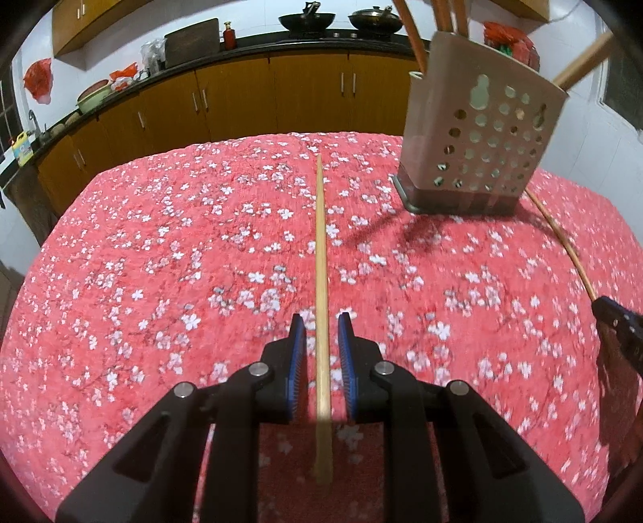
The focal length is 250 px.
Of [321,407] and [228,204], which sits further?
[228,204]

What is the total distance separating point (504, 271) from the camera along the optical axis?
153mm

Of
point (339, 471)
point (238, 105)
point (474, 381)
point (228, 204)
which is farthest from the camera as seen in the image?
point (238, 105)

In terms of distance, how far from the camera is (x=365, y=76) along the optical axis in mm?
971

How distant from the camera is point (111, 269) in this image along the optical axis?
0.159 meters

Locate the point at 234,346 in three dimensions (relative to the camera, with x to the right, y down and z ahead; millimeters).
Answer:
(-47, 46, 125)

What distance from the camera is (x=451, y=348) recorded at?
12.0 centimetres

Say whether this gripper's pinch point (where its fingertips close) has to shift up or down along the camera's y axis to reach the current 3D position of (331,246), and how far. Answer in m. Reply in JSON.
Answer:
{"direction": "up", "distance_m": 0.046}

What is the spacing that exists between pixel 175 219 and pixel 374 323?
188 mm

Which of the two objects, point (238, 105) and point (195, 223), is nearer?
point (195, 223)

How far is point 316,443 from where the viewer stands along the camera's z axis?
0.093 meters

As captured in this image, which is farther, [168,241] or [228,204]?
[228,204]

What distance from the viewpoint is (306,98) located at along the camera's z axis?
1.068 m

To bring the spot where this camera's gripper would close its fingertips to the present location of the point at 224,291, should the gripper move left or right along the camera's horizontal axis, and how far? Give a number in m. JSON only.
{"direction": "left", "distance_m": 0.061}

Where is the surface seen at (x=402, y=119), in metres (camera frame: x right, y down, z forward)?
(0.455, -0.799, 1.164)

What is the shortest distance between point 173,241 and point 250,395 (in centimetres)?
16.2

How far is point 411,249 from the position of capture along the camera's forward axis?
16.7 centimetres

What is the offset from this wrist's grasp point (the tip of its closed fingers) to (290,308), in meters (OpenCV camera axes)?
(-0.017, -0.009, 0.009)

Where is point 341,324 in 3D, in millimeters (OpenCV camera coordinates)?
(9, 28, 108)

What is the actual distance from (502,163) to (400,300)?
0.479 ft

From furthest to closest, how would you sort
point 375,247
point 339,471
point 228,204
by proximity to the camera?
point 228,204 → point 375,247 → point 339,471

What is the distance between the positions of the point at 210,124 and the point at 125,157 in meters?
0.681

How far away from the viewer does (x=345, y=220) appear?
0.187 metres

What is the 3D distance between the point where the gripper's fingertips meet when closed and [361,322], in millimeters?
23

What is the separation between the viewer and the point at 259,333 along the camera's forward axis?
13.0 centimetres

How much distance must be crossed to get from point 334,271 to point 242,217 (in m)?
0.091

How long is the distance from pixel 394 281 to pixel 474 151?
11.7 centimetres
